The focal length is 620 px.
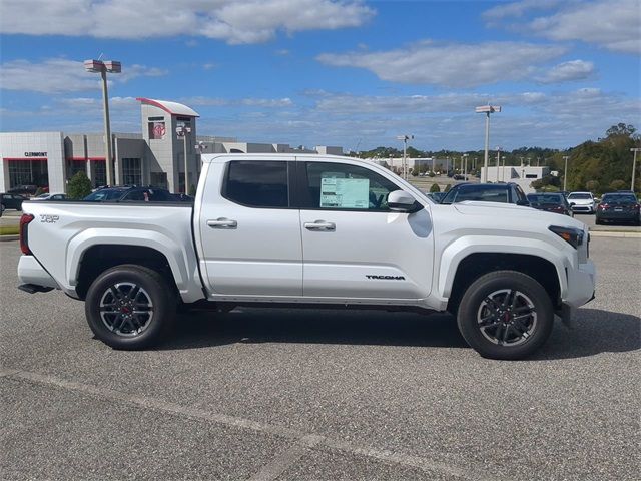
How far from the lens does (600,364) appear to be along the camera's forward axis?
5672mm

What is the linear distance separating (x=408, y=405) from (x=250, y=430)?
1220 millimetres

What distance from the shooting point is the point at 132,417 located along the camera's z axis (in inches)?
175

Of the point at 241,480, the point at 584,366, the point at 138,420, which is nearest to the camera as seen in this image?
the point at 241,480

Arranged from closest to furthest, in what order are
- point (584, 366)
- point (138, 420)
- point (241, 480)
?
point (241, 480)
point (138, 420)
point (584, 366)

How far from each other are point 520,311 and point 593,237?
15540 millimetres

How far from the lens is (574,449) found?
3.95m

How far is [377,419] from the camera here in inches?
174

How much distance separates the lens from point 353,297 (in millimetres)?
5926

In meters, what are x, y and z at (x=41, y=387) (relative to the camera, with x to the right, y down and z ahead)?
(-2.30, 1.21, 5.09)

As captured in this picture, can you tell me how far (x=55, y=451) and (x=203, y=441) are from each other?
93 cm

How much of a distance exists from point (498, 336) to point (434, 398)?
1246 millimetres

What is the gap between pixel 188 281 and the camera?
19.8 feet

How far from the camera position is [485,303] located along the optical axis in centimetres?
572

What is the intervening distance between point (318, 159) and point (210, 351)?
2.18 meters

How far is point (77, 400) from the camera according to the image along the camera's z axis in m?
4.79

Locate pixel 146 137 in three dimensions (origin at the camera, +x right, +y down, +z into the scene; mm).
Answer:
(-17400, -10280, 61844)

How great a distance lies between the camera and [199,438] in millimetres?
4105

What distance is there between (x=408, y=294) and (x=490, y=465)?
7.47 feet

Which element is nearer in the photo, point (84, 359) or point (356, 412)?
point (356, 412)

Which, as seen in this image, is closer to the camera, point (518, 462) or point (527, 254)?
point (518, 462)

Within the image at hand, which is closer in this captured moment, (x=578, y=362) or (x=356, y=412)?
(x=356, y=412)

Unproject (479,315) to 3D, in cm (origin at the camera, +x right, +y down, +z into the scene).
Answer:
(147, 69, 573)
